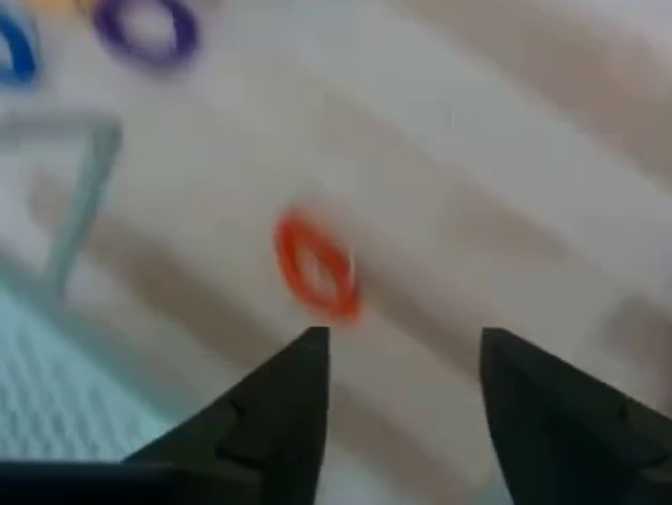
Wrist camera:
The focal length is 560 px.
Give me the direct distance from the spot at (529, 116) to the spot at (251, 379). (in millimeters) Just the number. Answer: 202
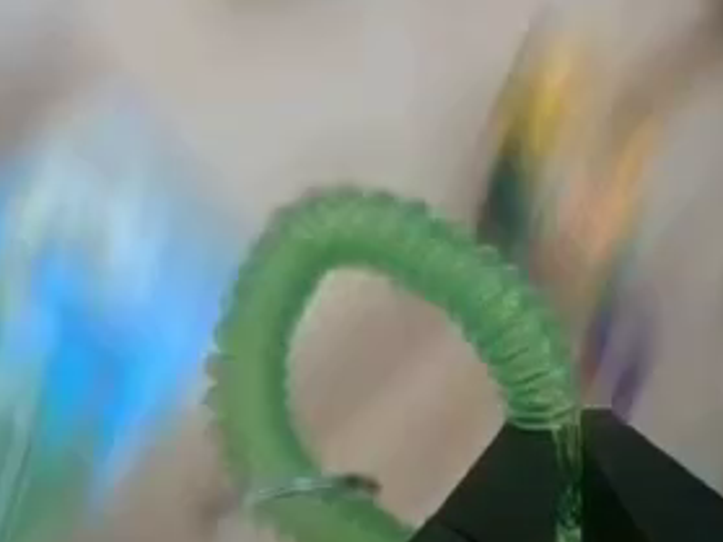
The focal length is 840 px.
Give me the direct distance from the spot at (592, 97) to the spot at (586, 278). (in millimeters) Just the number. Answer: 92
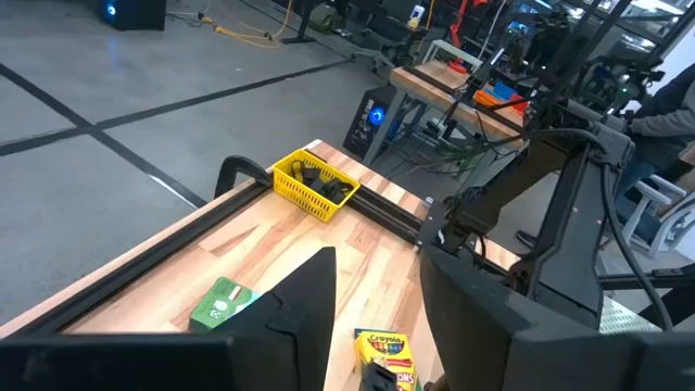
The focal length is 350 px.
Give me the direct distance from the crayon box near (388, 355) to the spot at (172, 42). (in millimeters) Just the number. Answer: 3502
